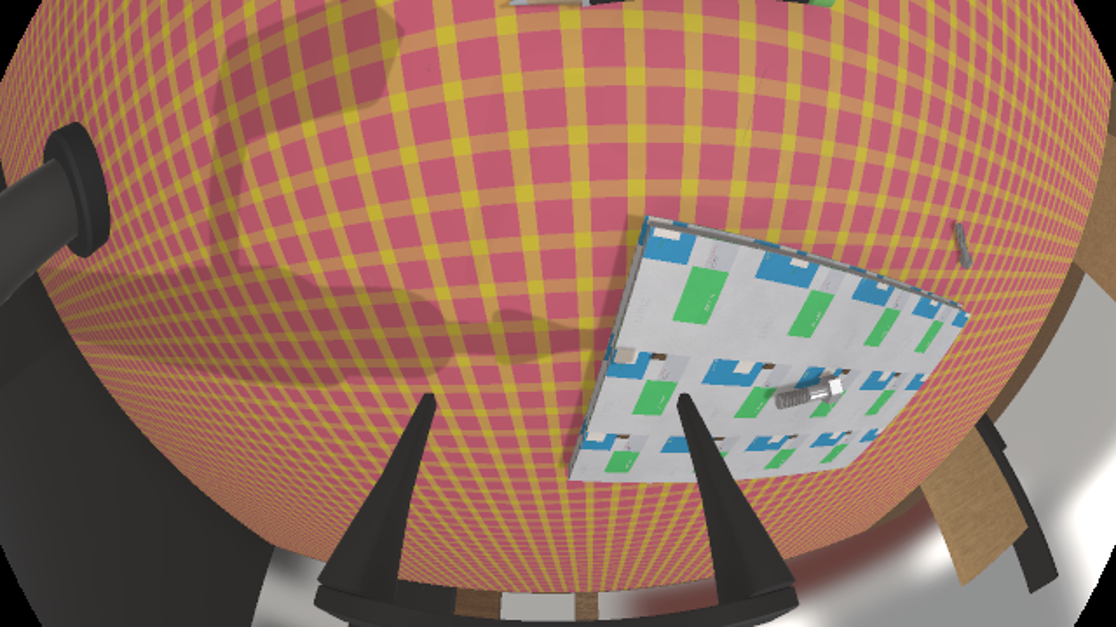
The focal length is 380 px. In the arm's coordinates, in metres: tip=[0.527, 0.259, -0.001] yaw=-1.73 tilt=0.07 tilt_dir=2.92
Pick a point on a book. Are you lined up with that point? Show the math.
Book: pixel (752, 354)
Spot straight below the gripper: (557, 334)
Offset right in the image ≈ 0.083 m
Offset up in the image ≈ -0.003 m
Image right, in the arm's axes = (cos(yaw), sin(yaw)) = (cos(-1.73), sin(-1.73)) = (-0.159, -0.987)
Image up, in the arm's axes = (-sin(yaw), cos(yaw)) = (0.987, -0.159)
Move = offset right * image right + offset up * image up = 0.083 * (-0.159, -0.987) + (-0.003) * (0.987, -0.159) = (-0.016, -0.081) m
Target = tip + move = (0.527, 0.259) + (-0.016, -0.081) = (0.511, 0.178) m
Distance to move = sqrt((-0.016)^2 + (-0.081)^2) = 0.083 m
Lined up (within 0.02 m)? 0.083 >= 0.02, so no
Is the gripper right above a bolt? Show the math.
Bolt: pixel (823, 391)
Spot straight below the gripper: (557, 334)
Offset right in the image ≈ 0.130 m
Offset up in the image ≈ -0.022 m
Image right, in the arm's axes = (cos(yaw), sin(yaw)) = (cos(-1.73), sin(-1.73)) = (-0.159, -0.987)
Image up, in the arm's axes = (-sin(yaw), cos(yaw)) = (0.987, -0.159)
Move = offset right * image right + offset up * image up = 0.130 * (-0.159, -0.987) + (-0.022) * (0.987, -0.159) = (-0.042, -0.125) m
Target = tip + move = (0.527, 0.259) + (-0.042, -0.125) = (0.485, 0.134) m
Distance to move = sqrt((-0.042)^2 + (-0.125)^2) = 0.132 m
Lined up (within 0.02 m)? 0.132 >= 0.02, so no
